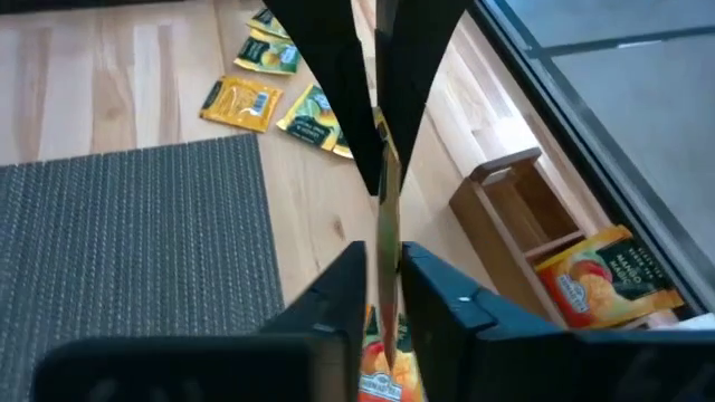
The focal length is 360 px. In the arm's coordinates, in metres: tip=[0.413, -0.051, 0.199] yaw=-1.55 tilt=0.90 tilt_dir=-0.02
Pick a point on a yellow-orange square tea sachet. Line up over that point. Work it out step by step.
Yellow-orange square tea sachet: at (241, 101)
Going straight down, the gripper lands at: (390, 259)
Offset right in the image ≈ -0.127 m
Offset up in the image ≈ 0.256 m
Image right, in the arm's axes = (cos(yaw), sin(yaw)) = (cos(-1.55), sin(-1.55)) = (0.021, -1.000)
Image up, in the arm's axes = (-sin(yaw), cos(yaw)) = (1.000, 0.021)
Move = offset right × image right + offset up × image up = -0.127 × (0.021, -1.000) + 0.256 × (1.000, 0.021) = (0.253, 0.132) m
Goal = tip + move = (0.413, -0.051) + (0.253, 0.132) = (0.666, 0.081) m
Length of the move = √(0.253² + 0.132²) = 0.285 m
Lined up to begin with (within 0.02 m)? 0.285 ≥ 0.02, so no
